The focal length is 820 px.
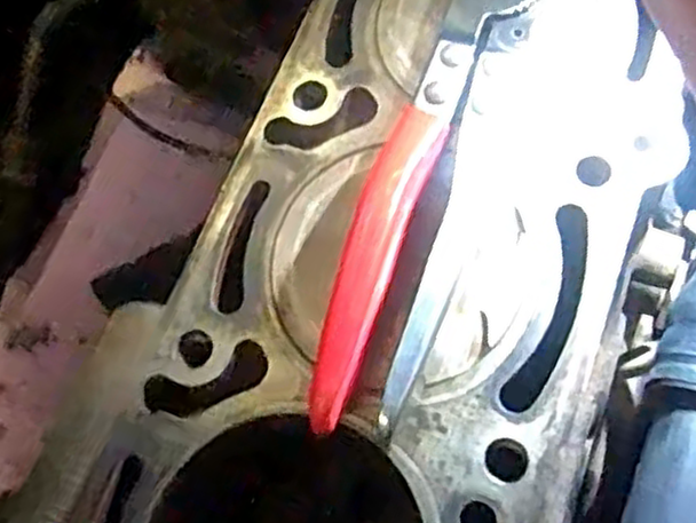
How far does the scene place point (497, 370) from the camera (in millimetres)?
244

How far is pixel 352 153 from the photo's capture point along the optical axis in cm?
27.4

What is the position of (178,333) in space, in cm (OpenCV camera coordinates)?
(-5.2, 2.2, 26.6)

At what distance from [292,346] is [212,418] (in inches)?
1.23

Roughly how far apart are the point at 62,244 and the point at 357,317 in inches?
30.85

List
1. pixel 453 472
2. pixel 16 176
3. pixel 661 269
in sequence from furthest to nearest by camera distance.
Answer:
pixel 16 176 → pixel 661 269 → pixel 453 472

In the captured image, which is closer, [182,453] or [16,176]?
[182,453]

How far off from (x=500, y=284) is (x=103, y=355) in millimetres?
125

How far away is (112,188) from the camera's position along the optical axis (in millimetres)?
957

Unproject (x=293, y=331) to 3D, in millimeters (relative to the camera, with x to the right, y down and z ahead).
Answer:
(-16, 21, 259)

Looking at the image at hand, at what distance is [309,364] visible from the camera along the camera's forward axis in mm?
256

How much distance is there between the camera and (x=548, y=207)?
0.255 m

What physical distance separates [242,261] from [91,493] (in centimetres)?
8.0

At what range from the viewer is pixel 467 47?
0.883 feet

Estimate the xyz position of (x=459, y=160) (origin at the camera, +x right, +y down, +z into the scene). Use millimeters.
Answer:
(36, -32, 260)

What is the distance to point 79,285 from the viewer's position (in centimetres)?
96.4

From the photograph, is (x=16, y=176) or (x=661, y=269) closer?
(x=661, y=269)

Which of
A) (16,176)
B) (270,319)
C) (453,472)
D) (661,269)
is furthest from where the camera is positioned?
(16,176)

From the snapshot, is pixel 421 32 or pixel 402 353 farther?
pixel 421 32

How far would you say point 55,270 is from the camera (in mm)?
959

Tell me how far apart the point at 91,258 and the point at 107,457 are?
74.2 cm

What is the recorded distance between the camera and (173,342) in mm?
265

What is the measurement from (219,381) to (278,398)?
0.065ft
